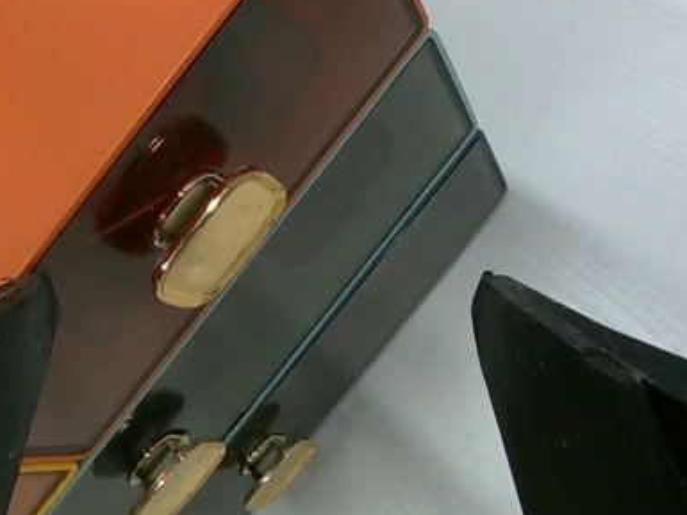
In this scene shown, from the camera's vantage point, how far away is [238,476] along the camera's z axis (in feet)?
1.02

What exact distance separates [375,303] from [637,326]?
0.11 m

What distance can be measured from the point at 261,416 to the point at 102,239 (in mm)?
151

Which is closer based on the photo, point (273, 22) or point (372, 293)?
point (273, 22)

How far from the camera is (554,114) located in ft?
1.16

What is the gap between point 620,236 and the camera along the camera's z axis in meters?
0.33

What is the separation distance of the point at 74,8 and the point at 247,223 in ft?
0.22

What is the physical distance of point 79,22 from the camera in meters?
0.15

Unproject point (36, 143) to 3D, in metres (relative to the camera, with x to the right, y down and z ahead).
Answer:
(-0.070, -0.026, 0.151)

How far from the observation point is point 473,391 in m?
0.34

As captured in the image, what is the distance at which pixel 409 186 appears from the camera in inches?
10.19

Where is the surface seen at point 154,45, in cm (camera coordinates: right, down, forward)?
(-4.1, -4.6, 14.5)

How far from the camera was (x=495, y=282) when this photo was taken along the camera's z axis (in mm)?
139

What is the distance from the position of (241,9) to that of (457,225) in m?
0.20

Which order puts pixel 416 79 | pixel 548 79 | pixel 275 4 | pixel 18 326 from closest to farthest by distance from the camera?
pixel 18 326 < pixel 275 4 < pixel 416 79 < pixel 548 79

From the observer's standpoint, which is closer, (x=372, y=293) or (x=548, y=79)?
(x=372, y=293)

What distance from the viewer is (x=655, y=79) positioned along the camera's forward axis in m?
0.34

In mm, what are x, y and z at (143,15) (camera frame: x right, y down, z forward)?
(-44, -54, 148)

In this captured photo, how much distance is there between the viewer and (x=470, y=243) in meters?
0.35

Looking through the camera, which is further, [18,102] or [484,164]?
[484,164]

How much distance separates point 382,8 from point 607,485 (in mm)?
125

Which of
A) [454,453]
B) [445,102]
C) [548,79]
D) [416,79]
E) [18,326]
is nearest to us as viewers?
[18,326]

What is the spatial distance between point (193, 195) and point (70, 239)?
3.0 cm
